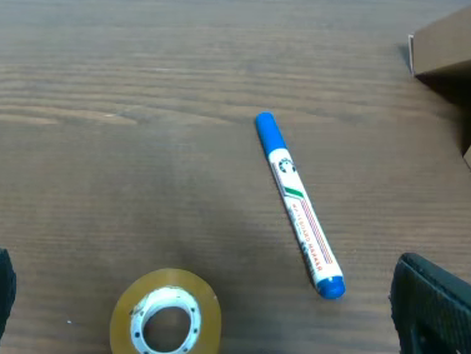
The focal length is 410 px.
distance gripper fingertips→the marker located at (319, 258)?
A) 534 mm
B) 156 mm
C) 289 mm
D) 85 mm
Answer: B
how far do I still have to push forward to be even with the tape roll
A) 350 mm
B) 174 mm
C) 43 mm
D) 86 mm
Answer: D
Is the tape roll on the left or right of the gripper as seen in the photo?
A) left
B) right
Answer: A
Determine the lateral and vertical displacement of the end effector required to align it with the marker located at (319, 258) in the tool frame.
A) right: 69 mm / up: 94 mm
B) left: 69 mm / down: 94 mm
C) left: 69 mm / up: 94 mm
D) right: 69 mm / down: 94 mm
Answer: D
